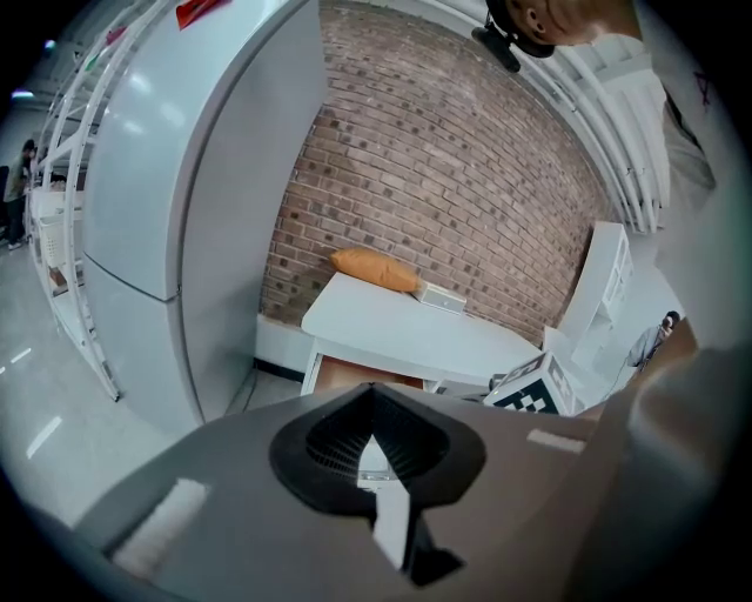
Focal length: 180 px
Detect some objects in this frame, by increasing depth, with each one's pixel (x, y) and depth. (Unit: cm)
1. orange pillow: [370, 266], 69.0 cm
2. small white box: [431, 294], 74.9 cm

